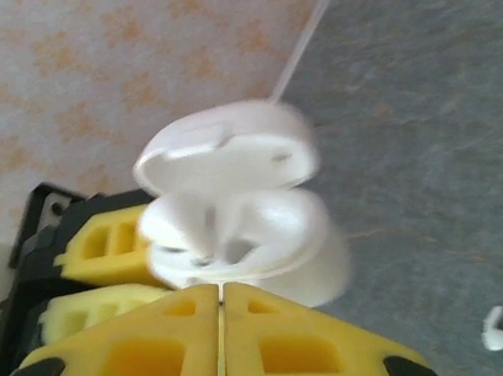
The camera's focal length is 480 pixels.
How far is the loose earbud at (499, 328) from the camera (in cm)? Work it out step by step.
Actual span ≈ 3.1 cm
Edge pixels: (498, 306), (501, 349)
Span in the image = √((501 - 498)² + (349 - 306)²) = 43 px
Depth = focal length × actual span / span in the image = 480 × 3.1 / 43 = 34.6 cm
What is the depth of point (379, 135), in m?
0.517
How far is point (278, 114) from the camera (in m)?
0.105
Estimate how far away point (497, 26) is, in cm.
45.2
